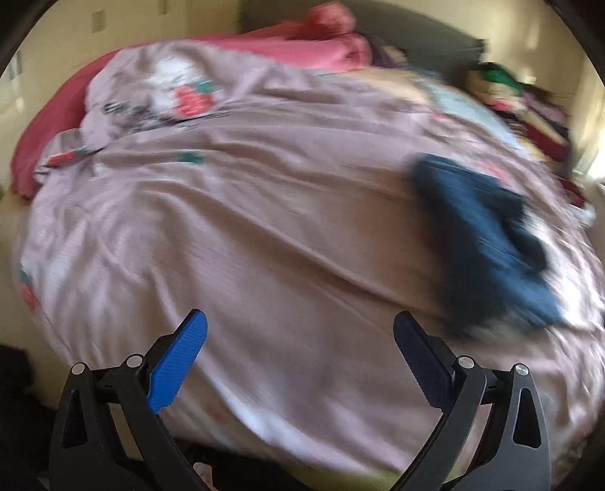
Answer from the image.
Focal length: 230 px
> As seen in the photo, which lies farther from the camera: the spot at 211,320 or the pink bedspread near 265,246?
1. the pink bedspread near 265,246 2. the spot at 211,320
1
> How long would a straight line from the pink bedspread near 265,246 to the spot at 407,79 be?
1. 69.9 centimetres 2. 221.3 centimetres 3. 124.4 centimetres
3
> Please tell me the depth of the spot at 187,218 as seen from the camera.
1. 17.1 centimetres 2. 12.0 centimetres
1
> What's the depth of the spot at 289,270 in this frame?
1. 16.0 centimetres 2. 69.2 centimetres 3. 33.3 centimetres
1
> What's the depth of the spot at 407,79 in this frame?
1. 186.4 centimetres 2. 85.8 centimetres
2
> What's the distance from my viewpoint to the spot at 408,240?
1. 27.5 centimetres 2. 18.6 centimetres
2
